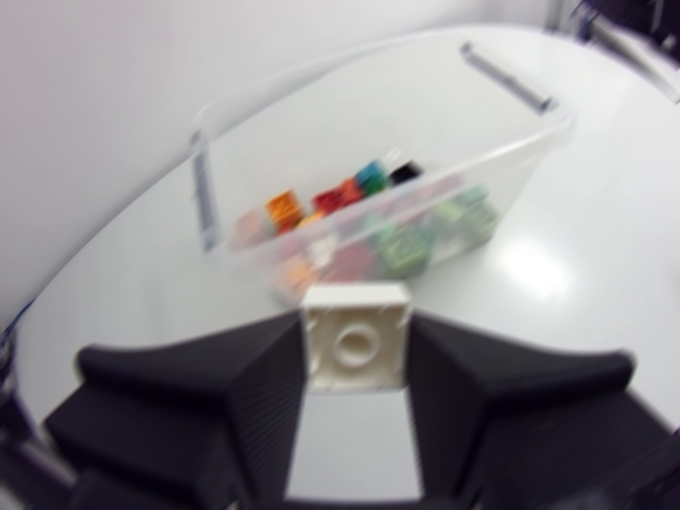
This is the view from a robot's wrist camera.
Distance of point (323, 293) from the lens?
104 mm
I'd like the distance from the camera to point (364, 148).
336 mm
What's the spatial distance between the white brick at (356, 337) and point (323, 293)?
18 mm
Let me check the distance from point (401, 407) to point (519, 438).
260 mm
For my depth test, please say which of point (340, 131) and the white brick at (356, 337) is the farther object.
Point (340, 131)
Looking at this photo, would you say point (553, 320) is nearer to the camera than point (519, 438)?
No
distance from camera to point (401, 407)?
268 mm
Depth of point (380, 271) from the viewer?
279 mm
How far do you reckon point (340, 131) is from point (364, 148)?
37 mm
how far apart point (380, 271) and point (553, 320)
194 mm
